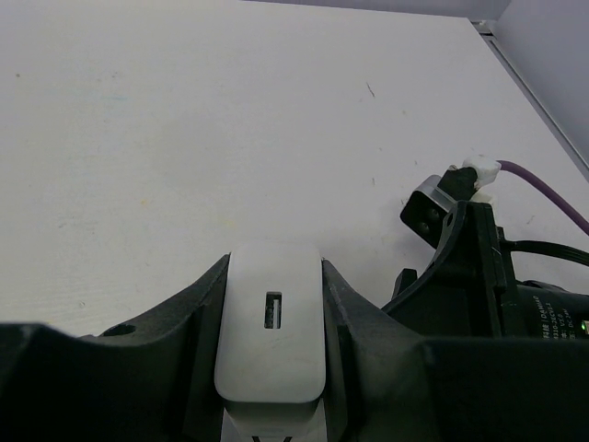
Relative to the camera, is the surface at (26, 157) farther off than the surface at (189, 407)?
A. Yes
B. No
A
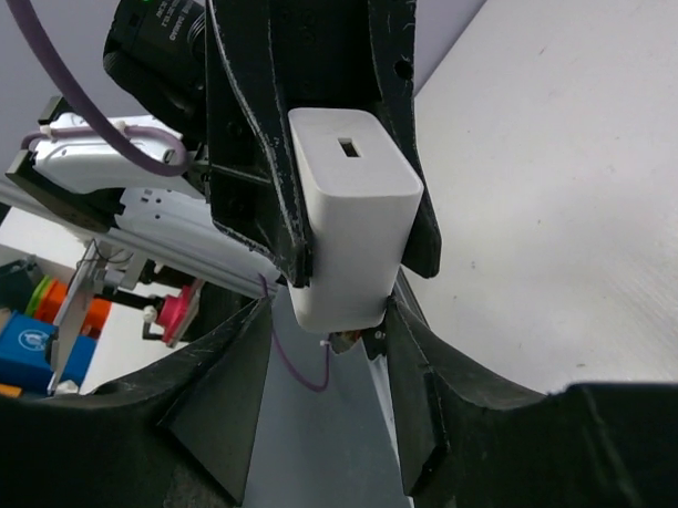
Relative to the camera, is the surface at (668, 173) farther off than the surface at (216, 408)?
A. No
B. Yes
B
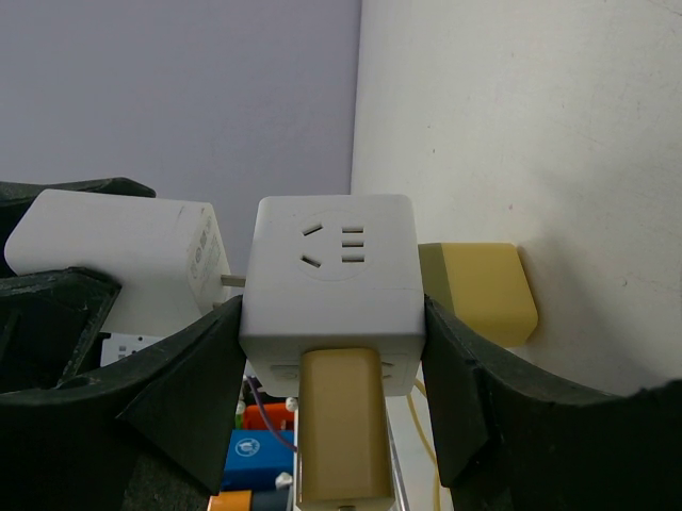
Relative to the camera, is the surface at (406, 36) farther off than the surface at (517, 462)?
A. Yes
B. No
A
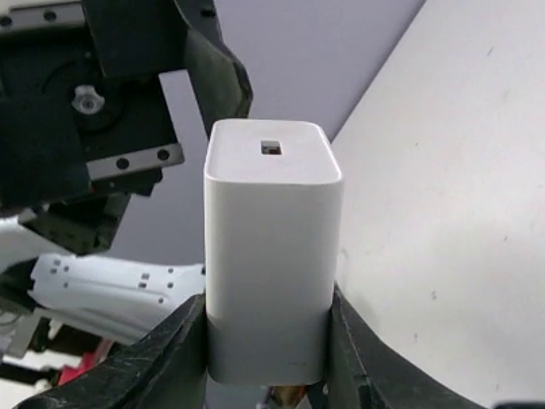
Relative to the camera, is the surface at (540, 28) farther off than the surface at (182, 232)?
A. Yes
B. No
B
